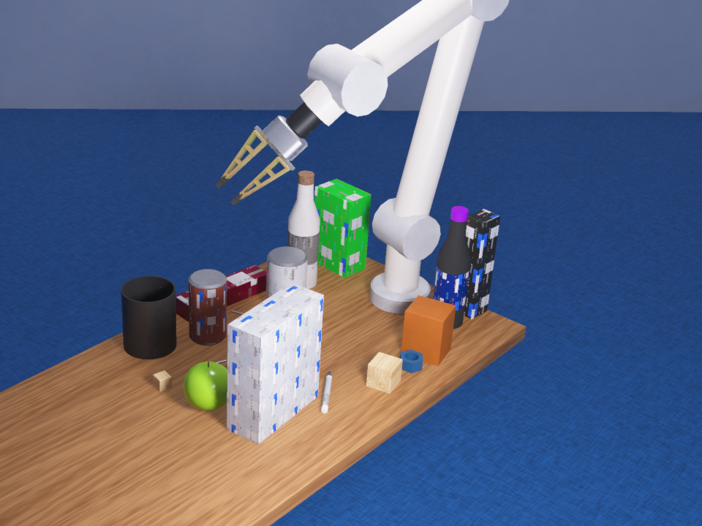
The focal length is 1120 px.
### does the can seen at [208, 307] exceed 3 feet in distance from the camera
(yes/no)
Yes

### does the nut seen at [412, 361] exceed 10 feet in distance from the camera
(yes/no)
No

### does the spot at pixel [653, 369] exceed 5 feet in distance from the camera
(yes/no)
Yes

